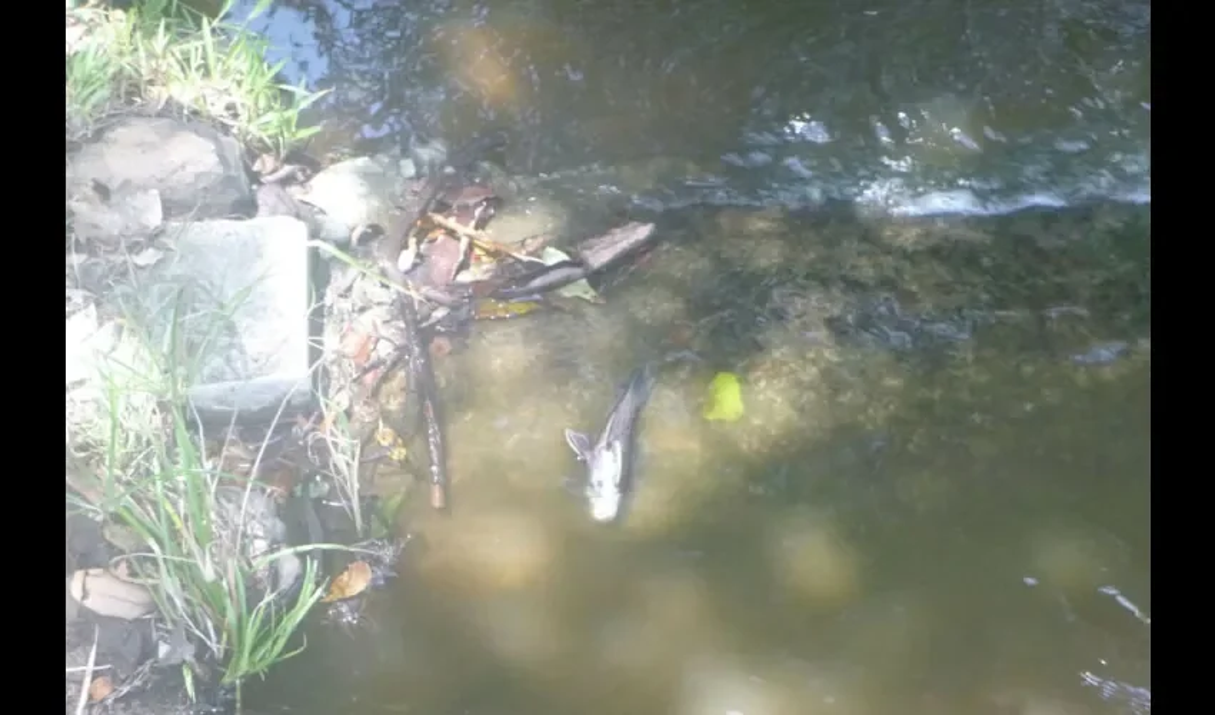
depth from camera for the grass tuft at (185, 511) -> Close to 159.6 centimeters.
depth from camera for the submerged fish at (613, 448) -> Close to 165.4 centimeters.
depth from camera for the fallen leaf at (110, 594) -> Close to 158.2 centimeters.
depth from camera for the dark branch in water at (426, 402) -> Close to 167.2 centimeters.
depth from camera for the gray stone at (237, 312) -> Close to 166.8 centimeters.
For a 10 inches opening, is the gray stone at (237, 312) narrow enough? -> yes
